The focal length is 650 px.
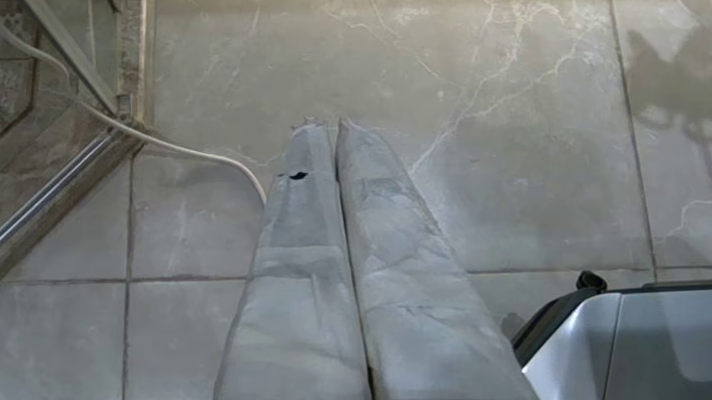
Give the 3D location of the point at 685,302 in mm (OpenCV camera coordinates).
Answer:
(222, 69, 482)

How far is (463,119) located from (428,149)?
0.053 m

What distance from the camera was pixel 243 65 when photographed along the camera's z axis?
0.714 metres

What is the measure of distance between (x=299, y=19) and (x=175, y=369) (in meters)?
0.403

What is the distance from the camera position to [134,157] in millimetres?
678

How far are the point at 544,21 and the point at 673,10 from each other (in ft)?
0.497

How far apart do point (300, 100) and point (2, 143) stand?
1.056 feet

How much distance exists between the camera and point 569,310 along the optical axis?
475mm

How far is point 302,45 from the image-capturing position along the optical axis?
0.727 meters

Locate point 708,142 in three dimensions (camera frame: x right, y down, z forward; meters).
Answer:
(0.380, -0.065, 0.765)

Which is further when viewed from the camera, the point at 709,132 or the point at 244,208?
the point at 709,132

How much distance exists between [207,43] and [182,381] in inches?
14.34

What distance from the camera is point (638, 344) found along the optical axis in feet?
1.565

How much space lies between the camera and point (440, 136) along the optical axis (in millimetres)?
727

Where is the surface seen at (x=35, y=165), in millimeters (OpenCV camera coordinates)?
(-332, -36, 639)

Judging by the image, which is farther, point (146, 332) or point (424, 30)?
point (424, 30)

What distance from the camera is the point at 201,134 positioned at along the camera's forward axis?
0.692m

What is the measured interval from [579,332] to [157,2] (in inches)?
21.59

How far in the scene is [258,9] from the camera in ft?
2.392

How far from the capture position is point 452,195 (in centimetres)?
71.5

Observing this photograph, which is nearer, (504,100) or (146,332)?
(146,332)
